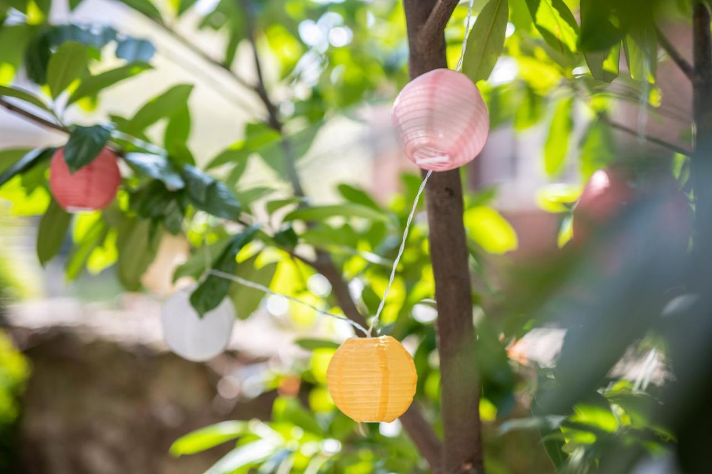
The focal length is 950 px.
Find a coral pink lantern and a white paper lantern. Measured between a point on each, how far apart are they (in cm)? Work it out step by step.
Coral pink lantern: pixel (440, 120), depth ≈ 72.8 cm
White paper lantern: pixel (196, 327), depth ≈ 98.7 cm
Offset in the image plane ≈ 29.5 cm
Depth offset = 98.7 − 72.8 = 25.9 cm
Distance = √(offset in the image plane² + depth offset²) = √(29.5² + 25.9²) = 39.3 cm
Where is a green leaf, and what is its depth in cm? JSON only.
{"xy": [335, 213], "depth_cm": 99.2}
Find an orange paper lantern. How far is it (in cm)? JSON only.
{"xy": [371, 379], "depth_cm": 76.3}
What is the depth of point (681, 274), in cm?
50.7
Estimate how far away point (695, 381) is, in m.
0.49
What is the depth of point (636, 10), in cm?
50.0
